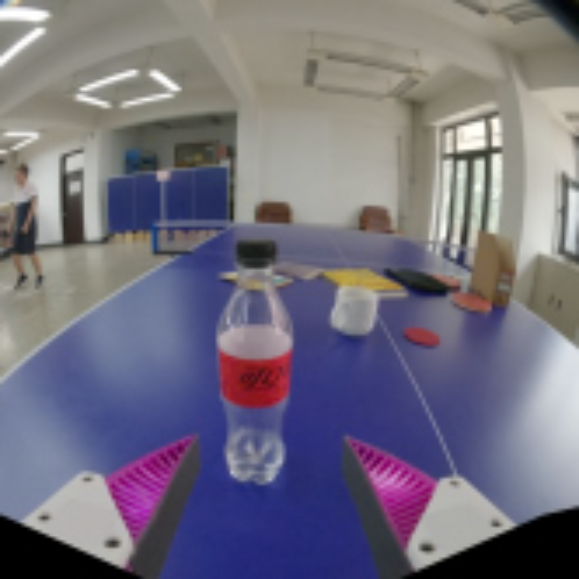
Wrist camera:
Checking: how far is the blue bench @ column 92, row 392 from my camera right now, in mm?
387
Tell me the distance from the viewpoint to the person @ column 26, row 238. I need it in mm.
3097
is the spot at pixel column 99, row 420 behind the pale cup @ column 354, row 305 depth-wise
Write 1 for yes and 0 for no.
0
Please determine how far apart the pale cup @ column 354, row 305 and the person @ column 26, row 238 are. I need it in mm.
4711
If you stretched a string from the blue bench @ column 92, row 392 straight to the spot at pixel column 99, row 420, how long would it be, in mm?
76
I'd like the distance from the camera to the spot at pixel column 284, row 190. I need it in mm.
6413
